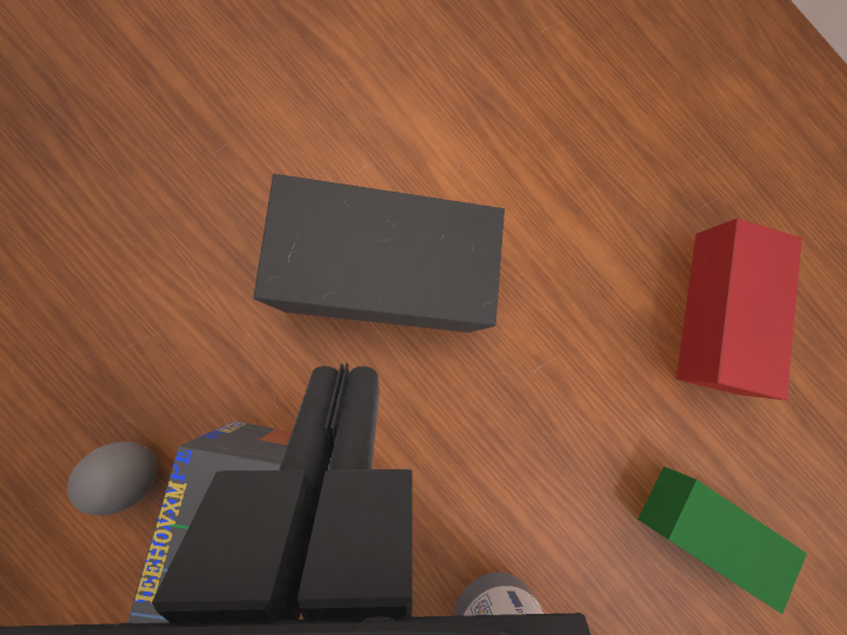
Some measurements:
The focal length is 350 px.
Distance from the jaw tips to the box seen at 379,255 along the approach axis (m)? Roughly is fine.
0.10
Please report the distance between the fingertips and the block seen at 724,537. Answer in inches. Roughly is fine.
12
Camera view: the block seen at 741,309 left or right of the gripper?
right
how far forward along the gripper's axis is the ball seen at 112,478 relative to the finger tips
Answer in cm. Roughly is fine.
3
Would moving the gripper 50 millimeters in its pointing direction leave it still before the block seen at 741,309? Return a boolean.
true
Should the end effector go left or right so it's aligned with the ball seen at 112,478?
left
